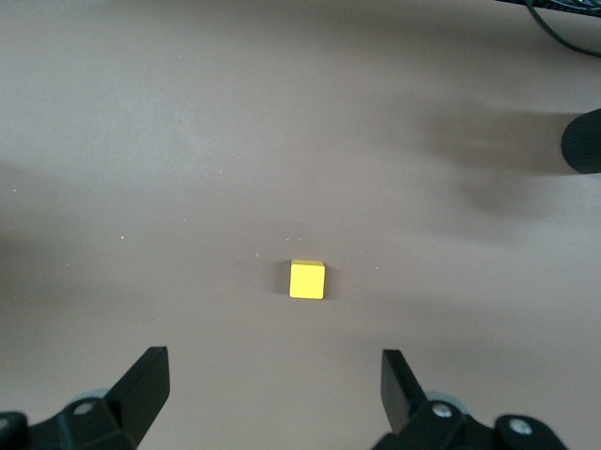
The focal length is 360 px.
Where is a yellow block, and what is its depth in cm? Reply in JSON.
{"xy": [307, 274], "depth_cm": 54.1}
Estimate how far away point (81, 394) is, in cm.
60.6
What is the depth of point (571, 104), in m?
0.57
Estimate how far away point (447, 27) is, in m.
0.56
